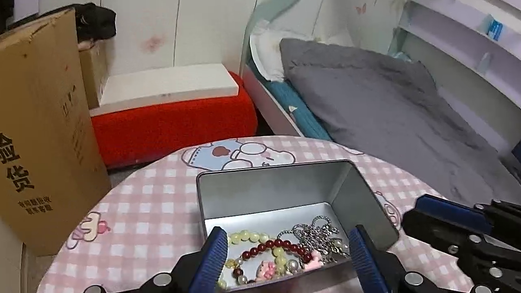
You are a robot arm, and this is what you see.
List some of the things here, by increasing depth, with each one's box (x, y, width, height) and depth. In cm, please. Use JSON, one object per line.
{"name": "dark red bead bracelet", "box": [241, 239, 71, 24], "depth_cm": 22.0}
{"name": "silver chain", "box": [277, 215, 71, 49], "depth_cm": 24.1}
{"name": "brown cardboard box", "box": [80, 42, 28, 67], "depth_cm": 68.2}
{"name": "white foam board", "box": [90, 63, 148, 54], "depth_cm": 90.2}
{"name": "red fabric stool", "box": [91, 72, 167, 97], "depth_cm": 91.9}
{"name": "white pillow", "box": [249, 20, 64, 62], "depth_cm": 118.2}

